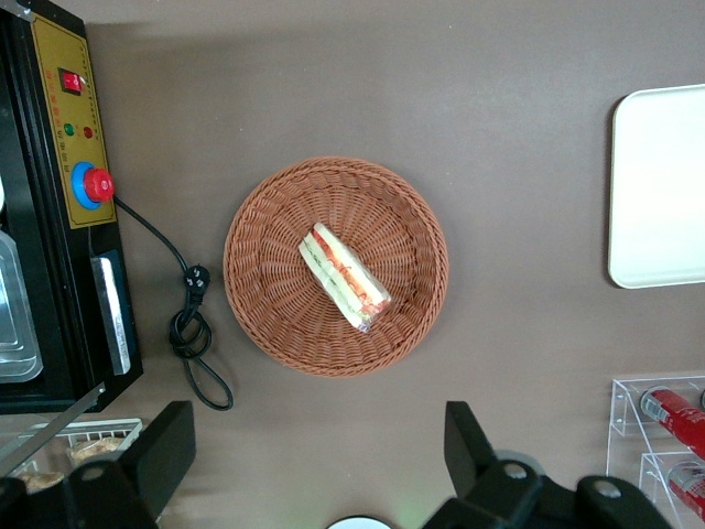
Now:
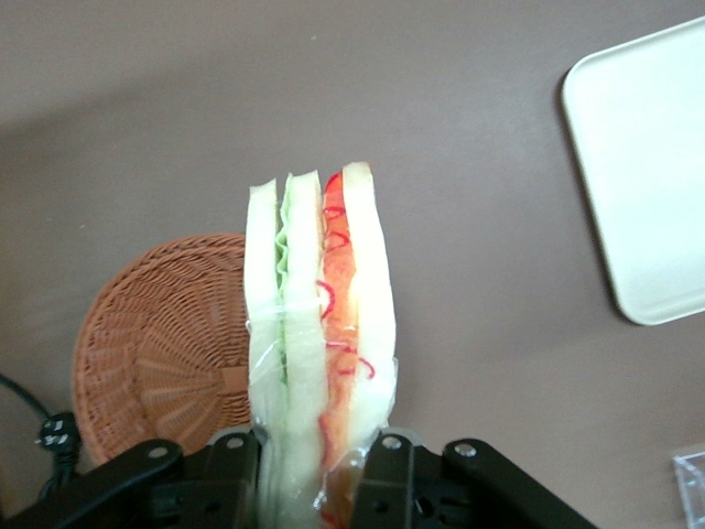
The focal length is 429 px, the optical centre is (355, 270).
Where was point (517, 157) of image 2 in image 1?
[570, 151]
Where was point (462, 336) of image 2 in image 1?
[497, 270]
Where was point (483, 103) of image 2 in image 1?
[557, 106]
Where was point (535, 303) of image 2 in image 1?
[553, 258]
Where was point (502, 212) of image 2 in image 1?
[549, 188]
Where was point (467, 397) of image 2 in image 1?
[490, 313]
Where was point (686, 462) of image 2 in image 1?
[621, 384]
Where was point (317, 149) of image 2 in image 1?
[431, 112]
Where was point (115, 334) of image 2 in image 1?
[259, 216]
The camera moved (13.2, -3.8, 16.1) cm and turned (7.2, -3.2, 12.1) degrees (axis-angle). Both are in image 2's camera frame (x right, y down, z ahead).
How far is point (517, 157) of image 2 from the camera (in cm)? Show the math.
In image 1: (570, 151)
Lens distortion: small
Without the rotation = (570, 151) rotated by (-7.2, 3.2, -12.1) degrees = (569, 160)
Disparity in x = 569 - 517 = 52 px
Pixels from centre = 569 - 355 = 214 px
Depth = (focal length * move right - pixels from centre * move ahead) / disparity = (429 * 13.2 - 214 * 16.1) / 52 = (5662.8 - 3445.4) / 52 = 2217.4 / 52 = 42.6 cm
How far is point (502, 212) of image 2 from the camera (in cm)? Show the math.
In image 1: (549, 188)
Lens distortion: small
Without the rotation = (549, 188) rotated by (-7.2, 3.2, -12.1) degrees = (558, 200)
Disparity in x = 558 - 502 = 56 px
Pixels from centre = 558 - 355 = 203 px
Depth = (focal length * move right - pixels from centre * move ahead) / disparity = (429 * 13.2 - 203 * 16.1) / 56 = (5662.8 - 3268.3) / 56 = 2394.5 / 56 = 42.8 cm
